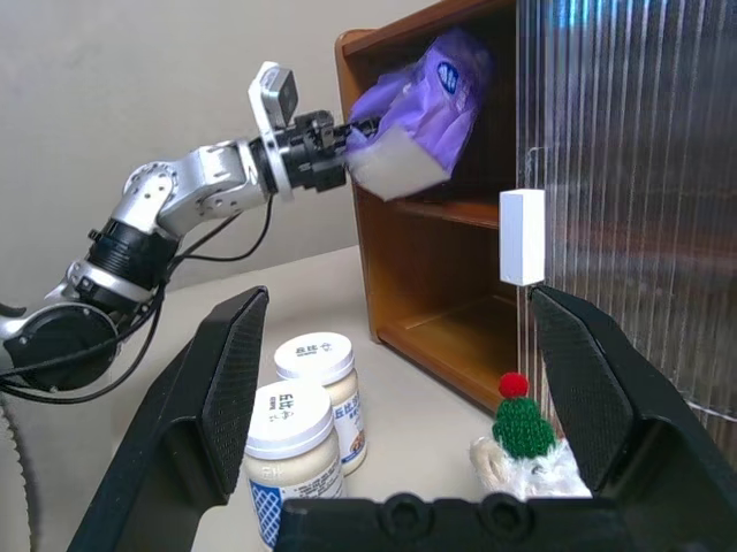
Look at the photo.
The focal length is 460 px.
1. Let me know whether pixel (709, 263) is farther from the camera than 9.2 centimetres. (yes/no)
Yes
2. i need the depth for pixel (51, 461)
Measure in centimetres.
91.1 centimetres
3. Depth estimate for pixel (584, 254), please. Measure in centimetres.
26.5 centimetres
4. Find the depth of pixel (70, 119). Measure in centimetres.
84.3 centimetres
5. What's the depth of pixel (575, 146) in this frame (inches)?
9.9 inches
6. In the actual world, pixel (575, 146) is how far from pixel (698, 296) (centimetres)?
9.9 centimetres
